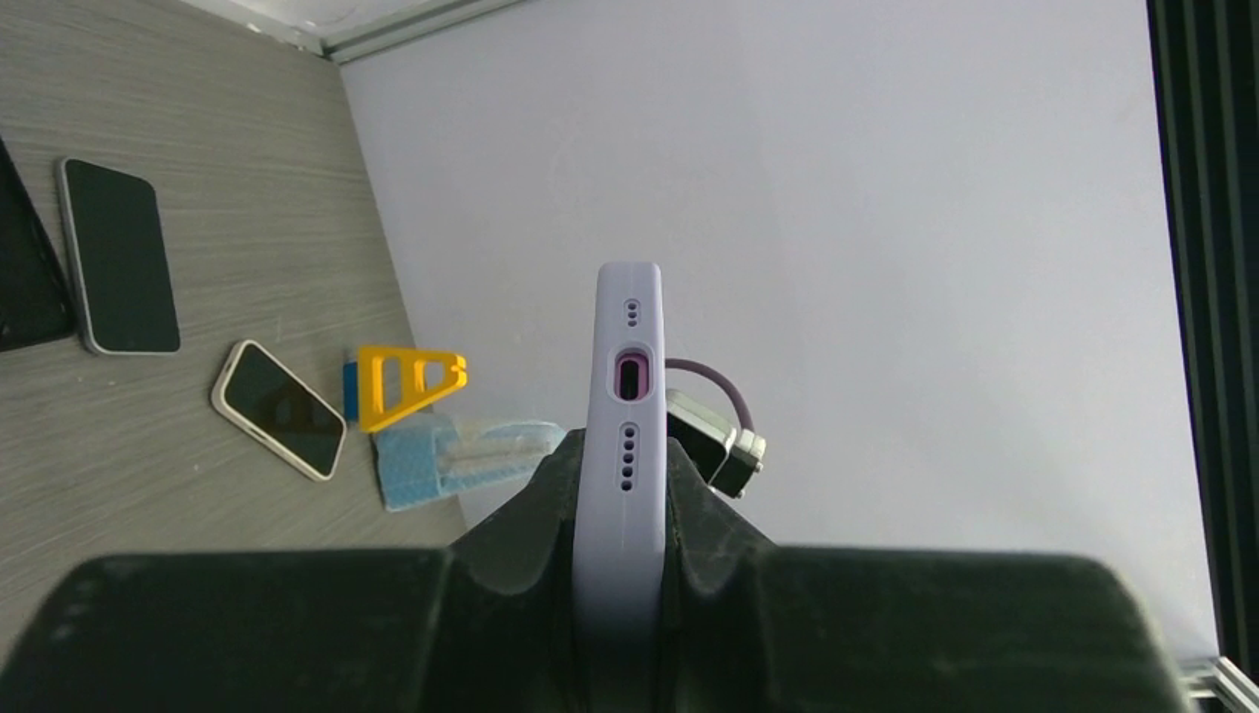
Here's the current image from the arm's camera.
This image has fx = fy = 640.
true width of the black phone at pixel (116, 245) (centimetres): 7.2
